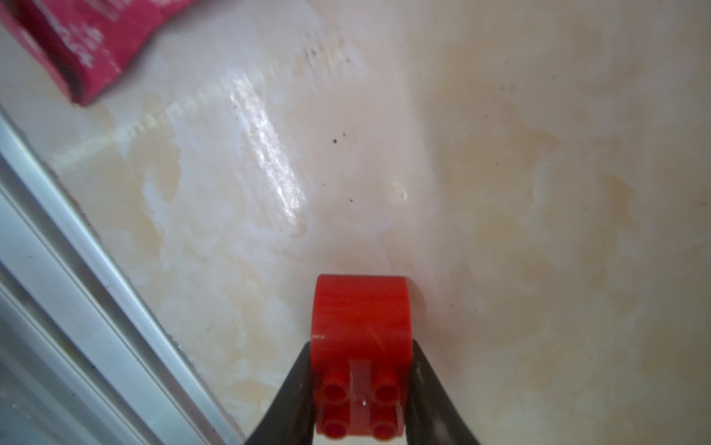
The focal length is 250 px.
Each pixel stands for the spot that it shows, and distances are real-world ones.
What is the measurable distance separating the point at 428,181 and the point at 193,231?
8.1 centimetres

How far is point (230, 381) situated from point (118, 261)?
0.063 metres

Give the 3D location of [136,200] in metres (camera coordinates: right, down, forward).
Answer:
(-0.074, -0.004, 0.083)

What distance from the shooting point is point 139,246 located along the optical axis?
8.8 centimetres

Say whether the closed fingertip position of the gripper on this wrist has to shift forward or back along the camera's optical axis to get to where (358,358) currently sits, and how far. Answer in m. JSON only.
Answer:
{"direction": "back", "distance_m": 0.017}

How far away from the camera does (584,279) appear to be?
0.090 meters

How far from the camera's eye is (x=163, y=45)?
6.9cm

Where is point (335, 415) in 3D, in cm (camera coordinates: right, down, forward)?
(-0.7, 6.1, 8.0)

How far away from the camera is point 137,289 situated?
3.70 inches

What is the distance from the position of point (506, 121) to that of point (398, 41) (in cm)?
3.8

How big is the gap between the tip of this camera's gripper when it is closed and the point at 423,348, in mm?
28

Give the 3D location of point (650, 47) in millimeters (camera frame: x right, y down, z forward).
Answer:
(79, -42, 67)

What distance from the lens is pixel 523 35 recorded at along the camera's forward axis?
2.64 inches

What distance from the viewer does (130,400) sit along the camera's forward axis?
113 mm

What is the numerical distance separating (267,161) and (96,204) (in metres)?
0.061

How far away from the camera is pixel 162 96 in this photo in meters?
0.073

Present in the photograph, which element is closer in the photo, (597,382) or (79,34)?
(79,34)

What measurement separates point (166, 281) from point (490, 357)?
130mm

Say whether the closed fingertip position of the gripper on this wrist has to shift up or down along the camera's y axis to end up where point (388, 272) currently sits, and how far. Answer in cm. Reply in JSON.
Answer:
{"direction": "up", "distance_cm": 3.0}

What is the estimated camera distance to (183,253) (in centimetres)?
8.9

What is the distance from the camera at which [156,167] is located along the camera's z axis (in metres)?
0.079

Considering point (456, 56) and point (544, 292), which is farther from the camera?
point (544, 292)

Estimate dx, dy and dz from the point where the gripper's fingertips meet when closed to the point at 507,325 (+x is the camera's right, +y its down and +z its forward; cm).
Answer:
(5.9, -0.9, 0.3)

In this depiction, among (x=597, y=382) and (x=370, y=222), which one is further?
(x=597, y=382)
